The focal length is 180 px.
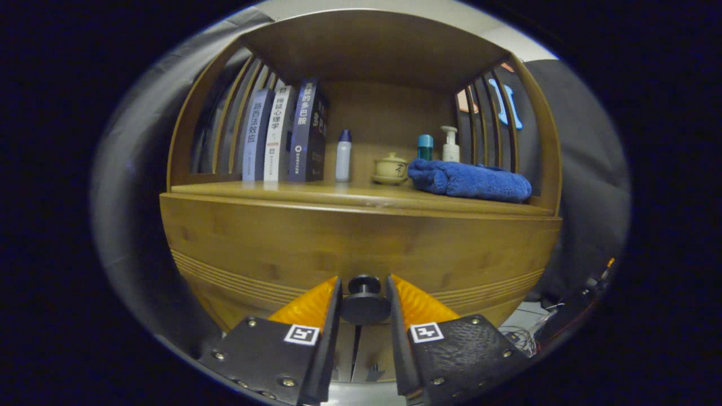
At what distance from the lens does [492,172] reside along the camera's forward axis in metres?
0.195

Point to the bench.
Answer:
[349,195]

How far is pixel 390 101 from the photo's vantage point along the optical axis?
0.440 metres

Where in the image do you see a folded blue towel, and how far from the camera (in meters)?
(468, 179), 0.195 meters

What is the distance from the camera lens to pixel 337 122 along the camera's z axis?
1.490 feet

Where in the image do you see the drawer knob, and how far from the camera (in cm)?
(364, 296), 10.6 cm

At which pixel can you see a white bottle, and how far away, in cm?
(343,155), 38.2 cm

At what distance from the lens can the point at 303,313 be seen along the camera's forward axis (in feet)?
0.280

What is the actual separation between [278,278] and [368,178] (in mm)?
392

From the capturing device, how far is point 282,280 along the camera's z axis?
0.462ft

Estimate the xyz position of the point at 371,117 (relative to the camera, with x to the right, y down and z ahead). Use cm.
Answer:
(1.9, -29.6, 45.2)

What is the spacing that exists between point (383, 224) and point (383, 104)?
1.565 feet

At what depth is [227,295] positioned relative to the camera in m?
0.144

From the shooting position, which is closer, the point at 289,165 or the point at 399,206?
the point at 399,206

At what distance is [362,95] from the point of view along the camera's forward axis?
43.6 centimetres

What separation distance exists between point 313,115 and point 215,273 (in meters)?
0.352

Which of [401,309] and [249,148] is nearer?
[401,309]

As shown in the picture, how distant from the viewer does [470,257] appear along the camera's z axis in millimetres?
143

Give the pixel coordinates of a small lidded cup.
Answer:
(390, 168)

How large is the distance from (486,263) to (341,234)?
0.142 metres

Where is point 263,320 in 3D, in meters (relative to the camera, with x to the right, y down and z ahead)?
(-0.051, 0.063, 0.066)

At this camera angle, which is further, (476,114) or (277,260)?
(476,114)
